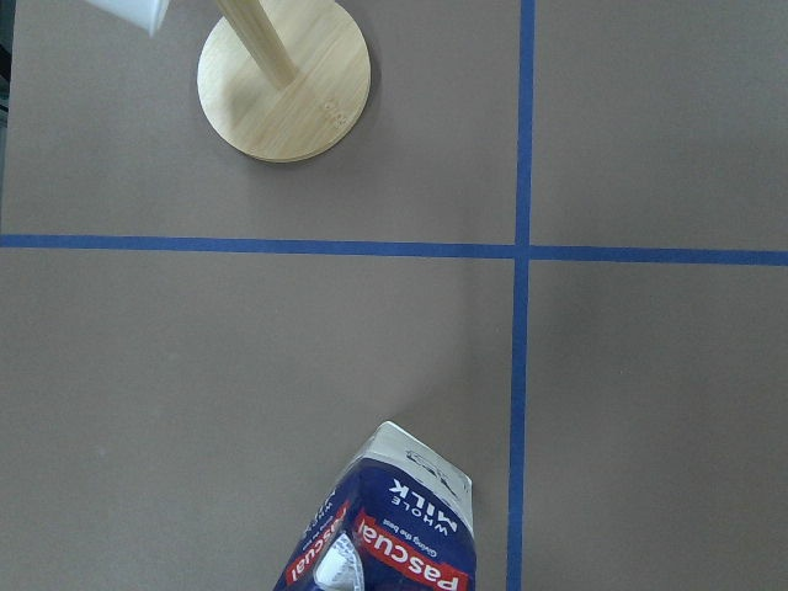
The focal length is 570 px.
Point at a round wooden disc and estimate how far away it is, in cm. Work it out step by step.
Location: (291, 123)
Endpoints: (197, 81), (369, 81)
Size in the image = 369 - 197 = 172 px
Actual size ≈ 12.6 cm
Depth = focal length · actual size / size in the image = 570 · 12.6 / 172 = 41.8 cm
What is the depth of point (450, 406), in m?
0.402
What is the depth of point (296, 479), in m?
0.408
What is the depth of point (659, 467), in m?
0.389
